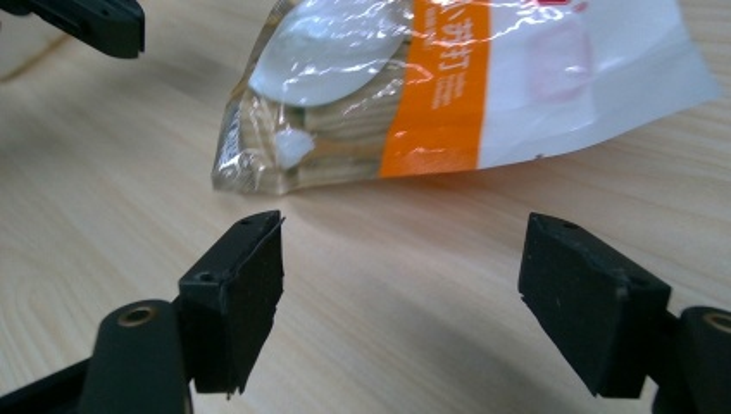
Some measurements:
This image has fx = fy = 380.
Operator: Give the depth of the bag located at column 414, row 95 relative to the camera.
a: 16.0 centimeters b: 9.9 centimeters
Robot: a: 16.0 centimeters
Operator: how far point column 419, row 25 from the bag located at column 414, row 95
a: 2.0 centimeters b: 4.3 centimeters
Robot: b: 4.3 centimeters
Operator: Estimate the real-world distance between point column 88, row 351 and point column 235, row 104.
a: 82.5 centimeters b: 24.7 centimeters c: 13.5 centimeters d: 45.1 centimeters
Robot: c: 13.5 centimeters
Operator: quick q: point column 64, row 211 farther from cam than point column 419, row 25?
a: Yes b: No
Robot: a: Yes
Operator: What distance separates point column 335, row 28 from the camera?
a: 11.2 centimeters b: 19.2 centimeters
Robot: b: 19.2 centimeters
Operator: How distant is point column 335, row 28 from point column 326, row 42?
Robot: 1.0 centimeters
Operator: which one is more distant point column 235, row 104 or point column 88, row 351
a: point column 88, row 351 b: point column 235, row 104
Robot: b: point column 235, row 104
